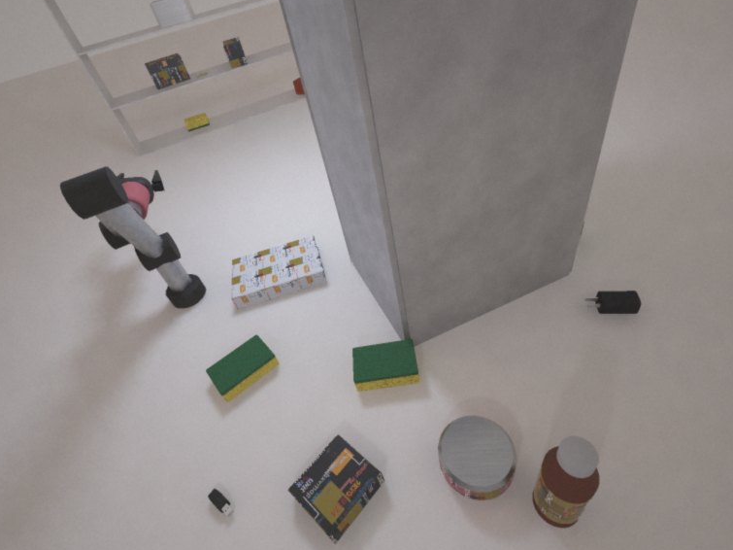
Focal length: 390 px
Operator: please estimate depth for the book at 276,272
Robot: 73.8 centimetres
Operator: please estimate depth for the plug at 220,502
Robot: 46.4 centimetres
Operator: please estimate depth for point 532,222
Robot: 52.9 centimetres
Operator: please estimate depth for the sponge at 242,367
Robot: 58.9 centimetres
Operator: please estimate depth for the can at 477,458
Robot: 42.9 centimetres
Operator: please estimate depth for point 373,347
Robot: 57.1 centimetres
